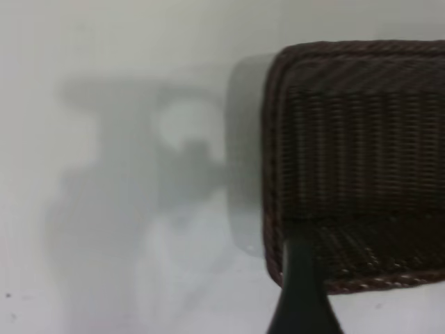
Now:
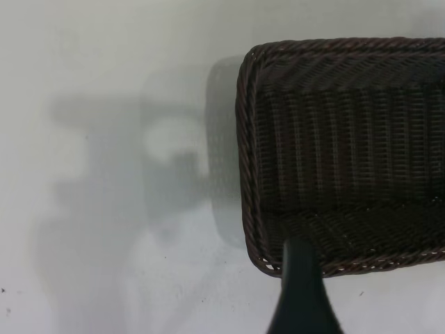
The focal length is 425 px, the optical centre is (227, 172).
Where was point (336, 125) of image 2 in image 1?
[362, 130]
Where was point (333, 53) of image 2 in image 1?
[369, 56]
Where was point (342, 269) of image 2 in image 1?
[365, 285]
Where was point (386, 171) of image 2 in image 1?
[412, 180]
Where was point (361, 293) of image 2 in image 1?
[379, 306]
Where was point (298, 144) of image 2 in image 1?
[321, 149]
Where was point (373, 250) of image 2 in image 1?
[397, 265]
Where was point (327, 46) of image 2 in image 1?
[364, 48]
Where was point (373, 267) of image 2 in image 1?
[397, 284]
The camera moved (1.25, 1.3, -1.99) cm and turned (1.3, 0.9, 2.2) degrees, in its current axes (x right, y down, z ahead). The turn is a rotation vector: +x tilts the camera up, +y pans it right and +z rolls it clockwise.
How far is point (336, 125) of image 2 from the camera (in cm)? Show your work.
In image 1: (362, 130)
Lens distortion: small
Without the rotation = (362, 130) rotated by (-1.3, -0.9, -2.2) degrees = (353, 135)
Parallax in x = 353 - 336 = 17 px
Pixels from centre = 353 - 227 = 126 px
Depth = (focal length * move right - pixels from centre * move ahead) / parallax = (425 * 1.25 - 126 * (-1.99)) / 17 = (531.25 - (-250.74)) / 17 = 781.99 / 17 = 46.0 cm
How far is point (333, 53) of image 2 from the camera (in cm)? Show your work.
In image 1: (369, 56)
Lens distortion: small
Without the rotation = (369, 56) rotated by (-1.3, -0.9, -2.2) degrees = (356, 62)
Parallax in x = 356 - 333 = 23 px
Pixels from centre = 356 - 227 = 129 px
Depth = (focal length * move right - pixels from centre * move ahead) / parallax = (425 * 1.25 - 129 * (-1.99)) / 23 = (531.25 - (-256.71)) / 23 = 787.96 / 23 = 34.3 cm
